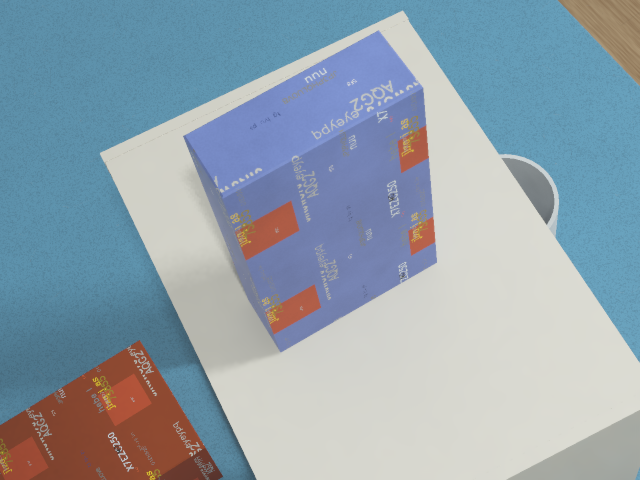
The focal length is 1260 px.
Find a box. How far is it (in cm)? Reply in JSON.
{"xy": [323, 188], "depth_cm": 52.6}
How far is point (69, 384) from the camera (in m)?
0.884
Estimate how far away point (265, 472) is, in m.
0.603
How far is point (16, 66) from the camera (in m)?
1.106
